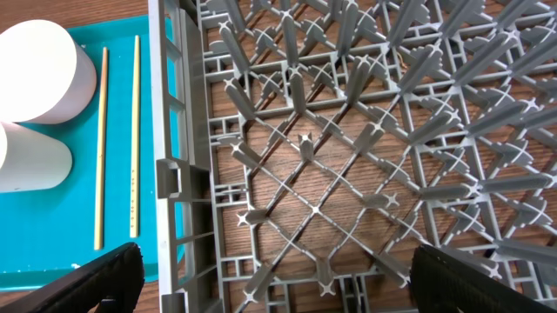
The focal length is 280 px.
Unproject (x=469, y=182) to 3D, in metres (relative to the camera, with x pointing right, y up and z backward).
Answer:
(0.181, -0.025, -0.262)

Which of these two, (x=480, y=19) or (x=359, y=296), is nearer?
(x=359, y=296)

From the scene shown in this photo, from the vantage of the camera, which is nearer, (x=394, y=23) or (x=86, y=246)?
(x=394, y=23)

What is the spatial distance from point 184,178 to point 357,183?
0.165m

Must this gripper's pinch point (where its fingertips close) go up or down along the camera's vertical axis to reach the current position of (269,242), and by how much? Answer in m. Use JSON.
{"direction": "down", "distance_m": 0.053}

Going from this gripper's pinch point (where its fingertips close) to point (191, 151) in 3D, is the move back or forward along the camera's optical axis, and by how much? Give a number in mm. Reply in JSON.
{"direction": "forward", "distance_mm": 161}

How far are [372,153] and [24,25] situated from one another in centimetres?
40.8

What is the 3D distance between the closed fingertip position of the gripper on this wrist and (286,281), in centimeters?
18.9

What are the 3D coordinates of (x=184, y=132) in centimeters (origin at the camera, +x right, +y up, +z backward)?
(-8.3, 2.0, -25.5)

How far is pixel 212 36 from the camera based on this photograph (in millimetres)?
334

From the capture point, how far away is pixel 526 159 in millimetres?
246

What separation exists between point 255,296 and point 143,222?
0.164 metres

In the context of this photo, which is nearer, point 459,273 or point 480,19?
point 459,273

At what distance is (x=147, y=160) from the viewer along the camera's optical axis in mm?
318

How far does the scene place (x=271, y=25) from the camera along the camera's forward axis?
1.071 ft

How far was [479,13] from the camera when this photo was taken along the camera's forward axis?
0.284 metres

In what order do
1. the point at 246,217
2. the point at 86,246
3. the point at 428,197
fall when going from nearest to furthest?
the point at 246,217 → the point at 428,197 → the point at 86,246

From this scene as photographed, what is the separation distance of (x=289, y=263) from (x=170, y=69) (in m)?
0.230

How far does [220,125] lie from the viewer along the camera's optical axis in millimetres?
309

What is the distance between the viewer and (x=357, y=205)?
0.280m

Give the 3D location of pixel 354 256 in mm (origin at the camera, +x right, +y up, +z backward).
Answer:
(76, -97, -271)

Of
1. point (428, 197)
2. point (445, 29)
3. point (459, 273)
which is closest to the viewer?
point (459, 273)

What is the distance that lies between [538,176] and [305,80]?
0.210 m

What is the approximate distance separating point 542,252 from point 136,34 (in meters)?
0.449

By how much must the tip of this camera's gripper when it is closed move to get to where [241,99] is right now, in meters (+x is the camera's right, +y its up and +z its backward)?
(-0.030, 0.083, -0.152)

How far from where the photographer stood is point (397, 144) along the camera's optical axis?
0.932 feet

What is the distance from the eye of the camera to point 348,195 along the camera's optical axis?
0.283 m
